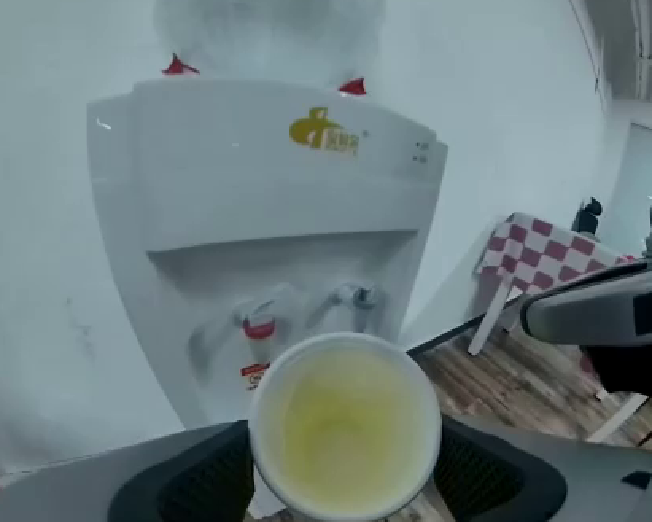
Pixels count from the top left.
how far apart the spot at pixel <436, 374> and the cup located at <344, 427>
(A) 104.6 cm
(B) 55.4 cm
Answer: (A) 104.6 cm
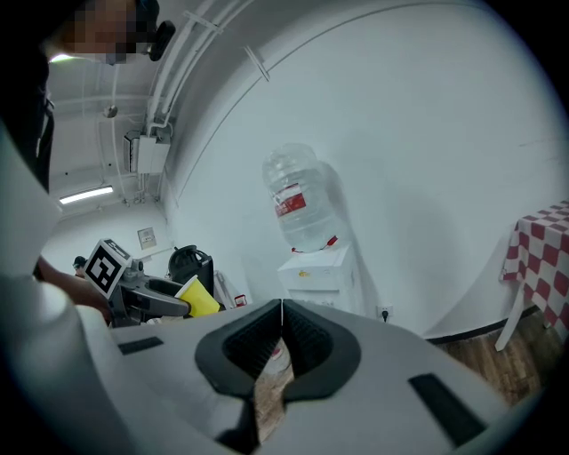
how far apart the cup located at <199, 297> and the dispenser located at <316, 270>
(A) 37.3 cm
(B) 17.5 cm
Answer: (A) 37.3 cm
